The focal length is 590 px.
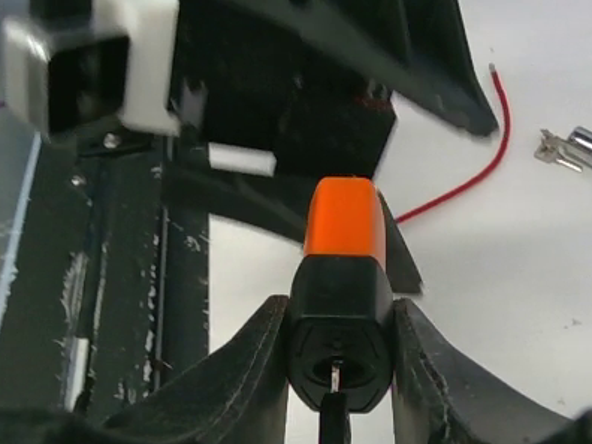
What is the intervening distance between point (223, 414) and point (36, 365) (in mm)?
414

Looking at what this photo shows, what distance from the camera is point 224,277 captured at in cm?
46.7

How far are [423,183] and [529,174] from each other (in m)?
0.09

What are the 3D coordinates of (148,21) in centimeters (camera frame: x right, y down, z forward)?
(-5.7, -7.8, 23.4)

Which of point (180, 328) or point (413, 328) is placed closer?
point (413, 328)

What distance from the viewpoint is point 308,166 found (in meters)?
0.27

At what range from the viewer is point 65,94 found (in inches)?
8.97

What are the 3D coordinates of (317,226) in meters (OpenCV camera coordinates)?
(0.005, 0.001, 0.132)

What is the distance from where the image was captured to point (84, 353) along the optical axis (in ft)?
1.46

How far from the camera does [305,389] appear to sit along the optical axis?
0.414ft

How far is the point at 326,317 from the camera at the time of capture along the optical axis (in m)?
0.11

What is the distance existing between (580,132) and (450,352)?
435 mm

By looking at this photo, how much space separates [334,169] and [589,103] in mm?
363

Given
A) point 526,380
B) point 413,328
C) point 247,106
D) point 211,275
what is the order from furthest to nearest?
point 211,275, point 526,380, point 247,106, point 413,328

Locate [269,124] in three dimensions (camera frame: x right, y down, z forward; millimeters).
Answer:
(-11, -43, 266)

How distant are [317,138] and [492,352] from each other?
0.23 metres

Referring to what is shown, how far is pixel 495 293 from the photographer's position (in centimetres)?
42.4

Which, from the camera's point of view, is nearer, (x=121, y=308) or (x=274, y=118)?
(x=274, y=118)

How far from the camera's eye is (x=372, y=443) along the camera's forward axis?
0.38m

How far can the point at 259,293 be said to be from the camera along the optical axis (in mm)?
453

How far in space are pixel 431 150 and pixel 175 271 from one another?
24.2 centimetres

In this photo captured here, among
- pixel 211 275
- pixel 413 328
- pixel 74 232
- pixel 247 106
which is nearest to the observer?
pixel 413 328

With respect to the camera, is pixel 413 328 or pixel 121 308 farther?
pixel 121 308
